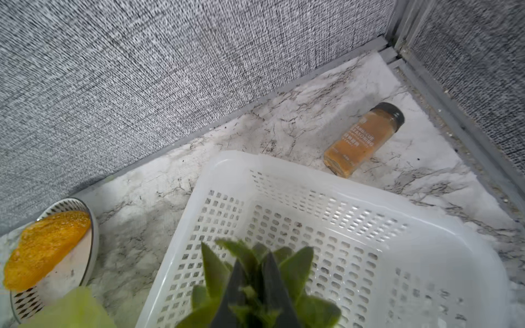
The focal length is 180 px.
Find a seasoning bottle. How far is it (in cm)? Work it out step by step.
Location: (363, 138)
Edges: (352, 126), (375, 151)
Apparent span = √((375 - 352)² + (151 - 126)²) = 34 px
True span ≈ 4.3 cm
Depth = focal length × true span / apparent span = 180 × 4.3 / 34 = 22.8 cm
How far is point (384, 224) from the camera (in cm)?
18.5
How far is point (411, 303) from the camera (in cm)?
20.0
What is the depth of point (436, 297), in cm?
16.6
